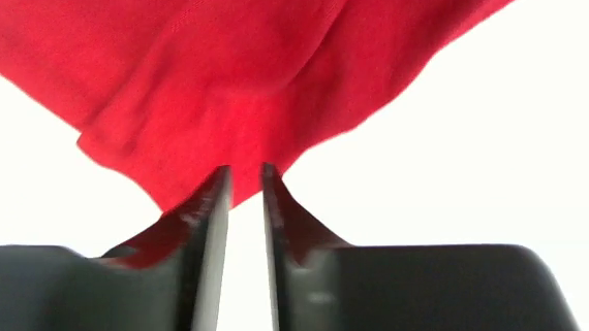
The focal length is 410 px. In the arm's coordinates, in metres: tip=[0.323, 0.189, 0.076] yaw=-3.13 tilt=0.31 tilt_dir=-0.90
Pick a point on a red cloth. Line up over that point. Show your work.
Red cloth: at (209, 18)
Going straight down, the gripper lands at: (269, 98)
Error right in the image ≈ -0.026 m
Error up in the image ≈ 0.037 m
Image right, in the arm's axes = (cos(yaw), sin(yaw)) = (cos(-3.13), sin(-3.13)) = (-1.000, -0.012)
Image up, in the arm's axes = (-sin(yaw), cos(yaw)) = (0.012, -1.000)
Move = error right × image right + error up × image up = -0.026 × (-1.000, -0.012) + 0.037 × (0.012, -1.000) = (0.026, -0.037) m
New position = tip + move = (0.323, 0.189) + (0.026, -0.037) = (0.349, 0.152) m
Length of the move = √(0.026² + (-0.037)²) = 0.045 m
Lined up to begin with (within 0.02 m)? 0.045 ≥ 0.02, so no
